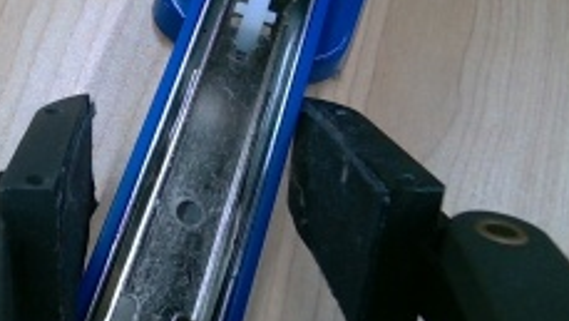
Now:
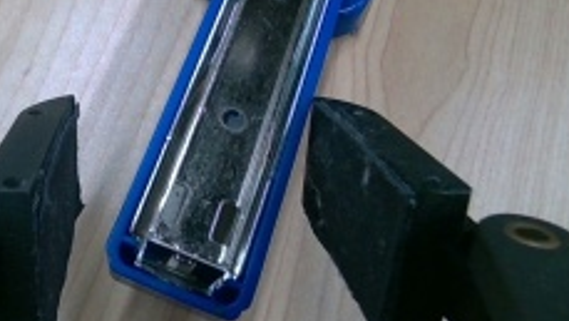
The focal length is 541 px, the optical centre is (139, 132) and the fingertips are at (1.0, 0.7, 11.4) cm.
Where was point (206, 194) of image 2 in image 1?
[157, 308]
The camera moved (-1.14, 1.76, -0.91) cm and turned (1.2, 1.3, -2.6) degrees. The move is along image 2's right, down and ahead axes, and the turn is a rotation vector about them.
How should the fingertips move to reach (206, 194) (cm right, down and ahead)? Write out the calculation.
Same point in image 1: (157, 308)
Lens distortion: small
Without the rotation = (157, 308) rotated by (-1.2, -1.3, 2.6) degrees = (136, 321)
Disparity in y = 321 - 194 = 127 px
Pixels from centre = 321 - 132 = 189 px
Depth = (focal length · move down - pixels from centre · move ahead) / disparity = (541 · 1.76 - 189 · (-0.91)) / 127 = (952.16 - (-171.99)) / 127 = 1124.15 / 127 = 8.9 cm
Right of the camera = (x - centre x) · depth / focal length = (206 - 139) · 8.9 / 541 = 1.1 cm
Down from the camera = (y - centre y) · depth / focal length = (194 - 132) · 8.9 / 541 = 1.0 cm
Offset = (right, down, depth) - fingertips = (1.1, 1.0, 8.9) - (1.0, 0.7, 11.4) = (0.1, 0.3, -2.5) cm
Between the fingers? yes
